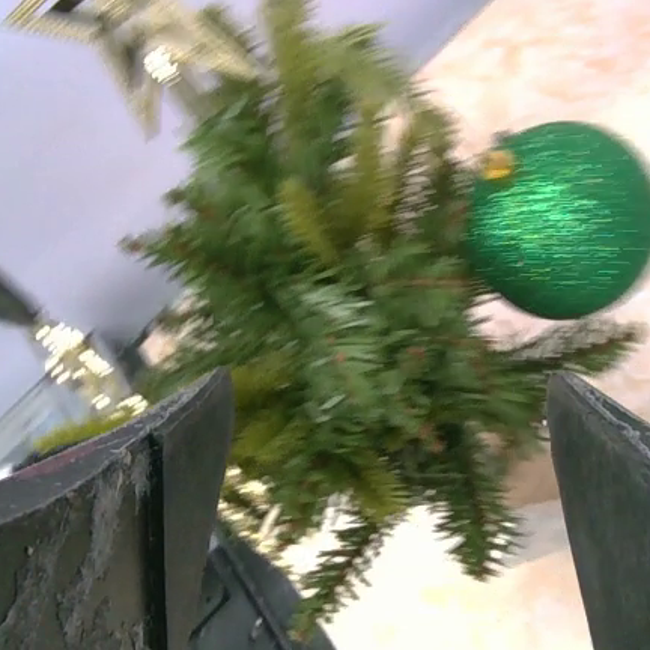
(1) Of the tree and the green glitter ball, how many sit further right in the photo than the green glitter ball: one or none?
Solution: none
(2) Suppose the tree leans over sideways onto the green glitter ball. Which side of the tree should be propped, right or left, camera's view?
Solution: right
